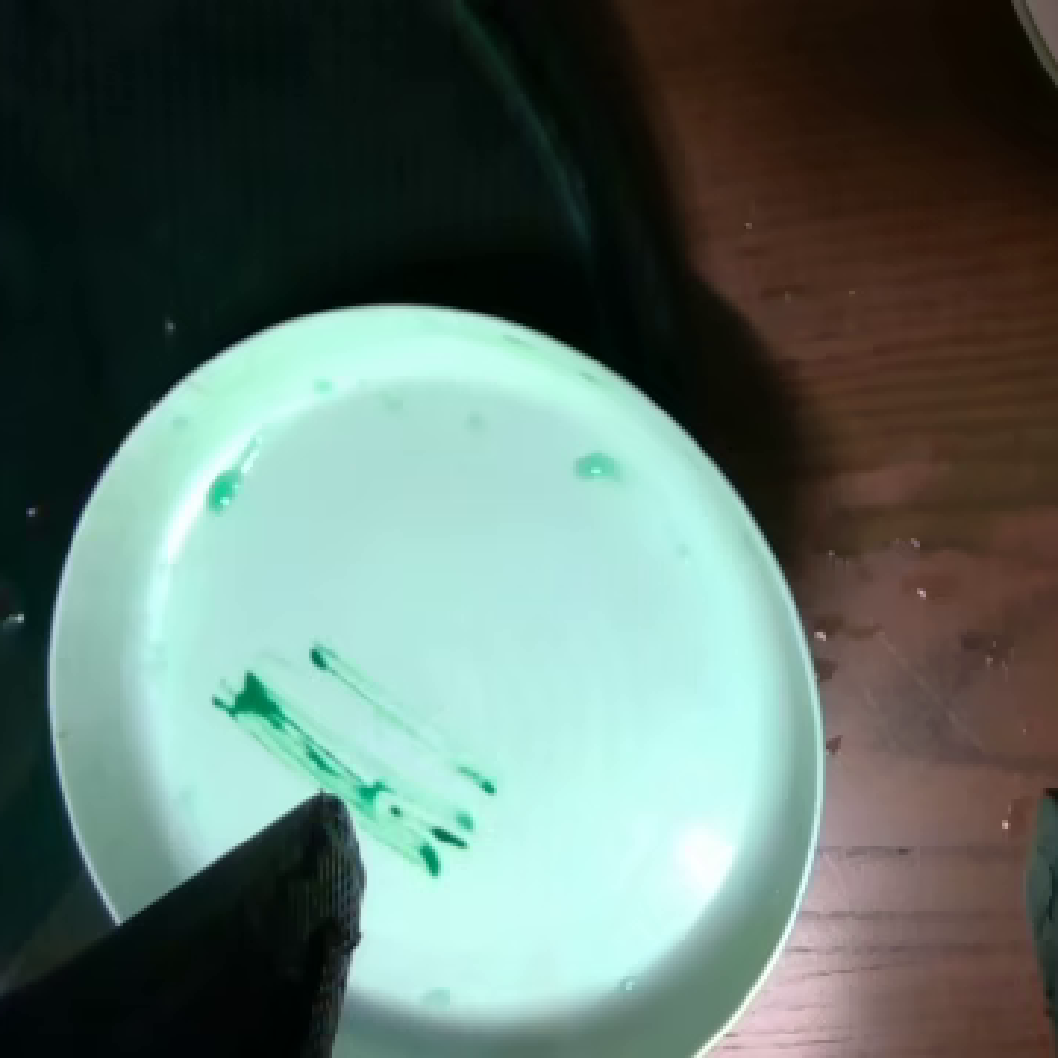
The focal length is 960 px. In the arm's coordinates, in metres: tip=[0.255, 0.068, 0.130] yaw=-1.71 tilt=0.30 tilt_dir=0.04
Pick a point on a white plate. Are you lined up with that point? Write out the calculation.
White plate: at (421, 559)
Where the gripper would land: (706, 616)
Error right in the image ≈ -0.066 m
Error up in the image ≈ 0.009 m
Image right, in the arm's axes = (cos(yaw), sin(yaw)) = (cos(-1.71), sin(-1.71)) = (-0.139, -0.990)
Image up, in the arm's axes = (-sin(yaw), cos(yaw)) = (0.990, -0.139)
Move = error right × image right + error up × image up = -0.066 × (-0.139, -0.990) + 0.009 × (0.990, -0.139) = (0.018, 0.064) m
Target = tip + move = (0.255, 0.068) + (0.018, 0.064) = (0.273, 0.132) m
Distance to move = √(0.018² + 0.064²) = 0.066 m
Lined up (within 0.02 m)? 0.066 ≥ 0.02, so no
